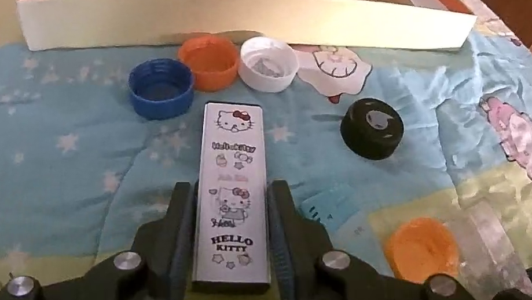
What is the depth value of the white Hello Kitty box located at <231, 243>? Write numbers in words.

eleven centimetres

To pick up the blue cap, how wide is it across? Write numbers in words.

three centimetres

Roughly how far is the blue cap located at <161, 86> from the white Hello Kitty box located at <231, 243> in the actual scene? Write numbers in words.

eight centimetres

